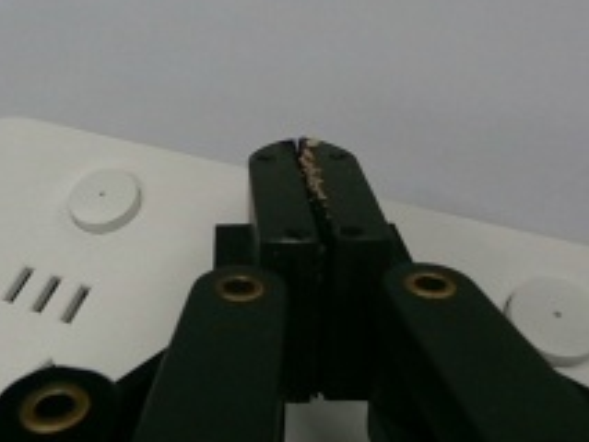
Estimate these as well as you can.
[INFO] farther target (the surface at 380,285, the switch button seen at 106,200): the switch button seen at 106,200
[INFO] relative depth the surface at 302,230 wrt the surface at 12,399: 2.3 cm
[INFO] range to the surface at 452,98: 17.6 cm
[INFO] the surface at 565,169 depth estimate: 15.8 cm
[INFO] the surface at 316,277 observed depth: 7.9 cm
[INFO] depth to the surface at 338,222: 8.2 cm
